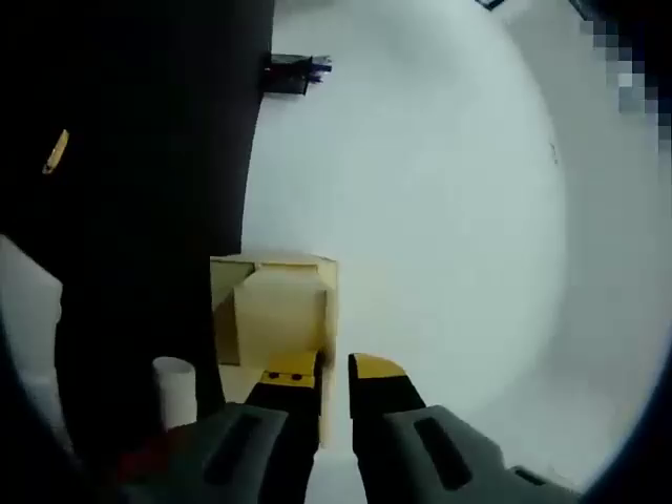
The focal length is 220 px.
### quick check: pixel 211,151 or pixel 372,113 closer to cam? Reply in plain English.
Going with pixel 211,151.

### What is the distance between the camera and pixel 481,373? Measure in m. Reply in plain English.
Maybe 0.642m.

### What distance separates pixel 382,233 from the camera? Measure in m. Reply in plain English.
Estimated at 0.485m.

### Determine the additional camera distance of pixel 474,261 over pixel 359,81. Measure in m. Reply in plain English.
Approximately 0.129m.

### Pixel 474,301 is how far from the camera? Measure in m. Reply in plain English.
About 0.586m.

